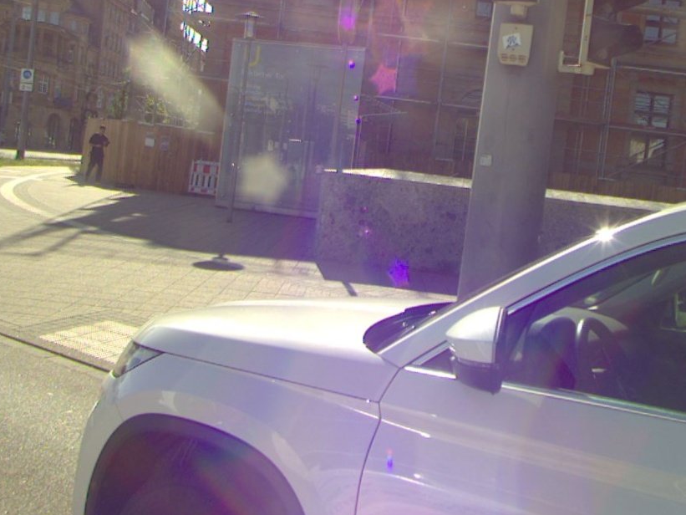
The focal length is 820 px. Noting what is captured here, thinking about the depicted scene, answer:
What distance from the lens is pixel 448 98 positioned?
92.5 feet

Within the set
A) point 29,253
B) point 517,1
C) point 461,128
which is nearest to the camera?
point 517,1

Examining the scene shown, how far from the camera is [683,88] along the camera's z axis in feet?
93.9

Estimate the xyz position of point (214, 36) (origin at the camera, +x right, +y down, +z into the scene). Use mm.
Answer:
(-4574, -7620, 29073)

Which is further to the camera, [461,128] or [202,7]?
[461,128]

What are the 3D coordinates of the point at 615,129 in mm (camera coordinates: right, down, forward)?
(9367, -4260, 27865)

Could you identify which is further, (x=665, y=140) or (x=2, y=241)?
(x=665, y=140)

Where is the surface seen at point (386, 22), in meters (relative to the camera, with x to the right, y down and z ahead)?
(1.58, -8.03, 28.65)

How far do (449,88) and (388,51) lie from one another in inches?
119

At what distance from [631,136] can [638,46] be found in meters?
25.8

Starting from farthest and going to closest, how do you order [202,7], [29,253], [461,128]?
[461,128] > [202,7] > [29,253]

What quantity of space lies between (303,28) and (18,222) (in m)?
16.2

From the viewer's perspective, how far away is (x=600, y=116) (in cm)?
2876

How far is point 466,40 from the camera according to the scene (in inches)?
1105

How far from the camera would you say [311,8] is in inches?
1137

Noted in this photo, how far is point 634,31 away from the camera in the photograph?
467 cm

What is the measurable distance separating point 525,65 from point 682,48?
26.9 metres

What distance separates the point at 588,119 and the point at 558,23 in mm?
23430

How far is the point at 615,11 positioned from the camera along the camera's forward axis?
4775mm

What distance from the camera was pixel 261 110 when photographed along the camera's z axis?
807 inches

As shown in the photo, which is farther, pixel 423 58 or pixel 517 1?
pixel 423 58

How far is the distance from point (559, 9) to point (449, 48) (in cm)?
2360

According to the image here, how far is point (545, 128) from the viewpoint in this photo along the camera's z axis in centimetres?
490
